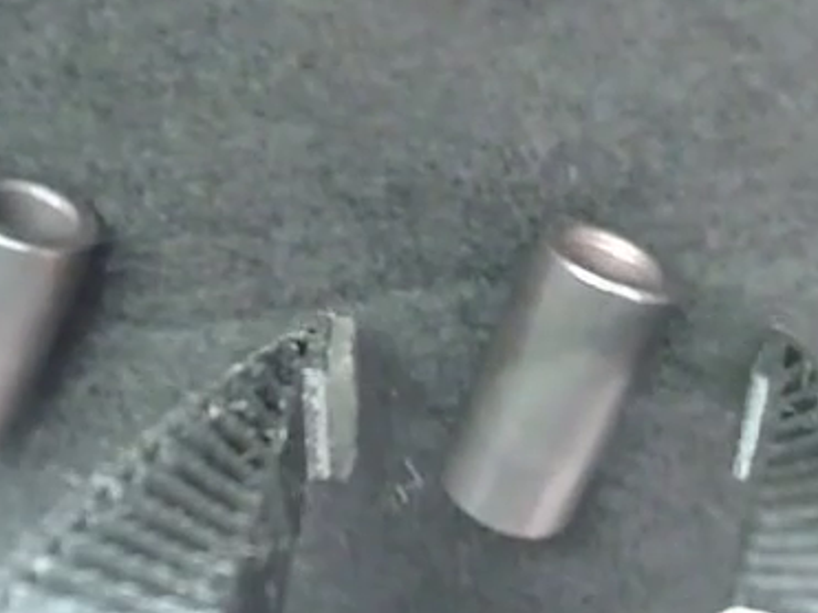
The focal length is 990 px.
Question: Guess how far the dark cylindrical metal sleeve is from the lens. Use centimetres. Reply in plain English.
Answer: I'd estimate 11.8 cm.

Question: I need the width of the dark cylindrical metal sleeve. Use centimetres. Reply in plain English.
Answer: Just about 1.7 cm.

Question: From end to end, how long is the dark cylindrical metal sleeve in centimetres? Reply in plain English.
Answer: Roughly 4.0 cm at its longest.

